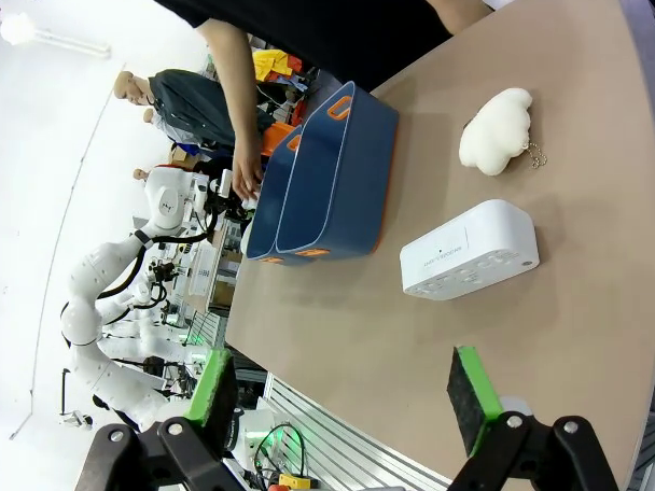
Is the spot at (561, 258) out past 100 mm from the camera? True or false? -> True
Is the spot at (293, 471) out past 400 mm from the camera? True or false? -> True
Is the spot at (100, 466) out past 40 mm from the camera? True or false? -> True
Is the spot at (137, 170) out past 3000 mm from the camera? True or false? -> True
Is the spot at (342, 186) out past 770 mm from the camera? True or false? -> False
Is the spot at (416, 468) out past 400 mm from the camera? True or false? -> True
